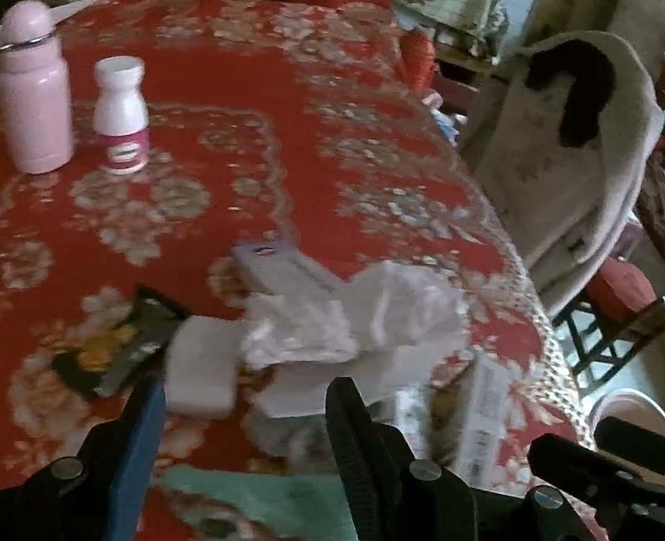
distance from camera to the dark snack wrapper at pixel <117, 347>?

230 mm

Estimate how far from the lens the pink bottle at pixel <37, 94> is.

285 mm

Can you tell me which is farther away, the teal wrapper at pixel <285, 508> or the spot at <458, 124>?

the spot at <458, 124>

How much further from the camera does the white pill bottle at pixel <121, 115> appear to be than the spot at <142, 325>?

83 mm

Given 1100 mm, is the red floral tablecloth at pixel <264, 59> nearer the camera than that?

yes

Please estimate how far the dark snack wrapper at pixel <117, 347> lies from the white pill bottle at pixel <121, 115>.

215 mm

Estimate the distance from the camera to the spot at <561, 389>.

351 mm

